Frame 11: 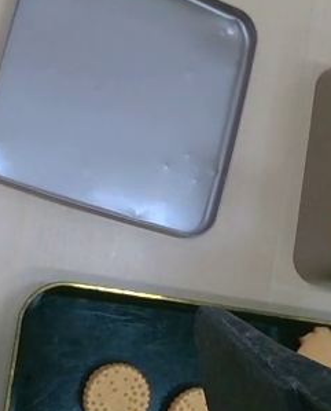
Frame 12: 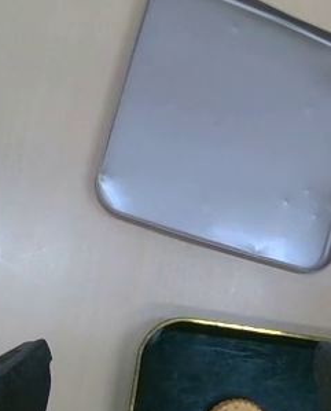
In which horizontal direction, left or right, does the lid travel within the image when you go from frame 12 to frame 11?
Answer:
left
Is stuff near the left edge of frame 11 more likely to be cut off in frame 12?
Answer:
no
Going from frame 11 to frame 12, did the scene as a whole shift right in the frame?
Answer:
yes
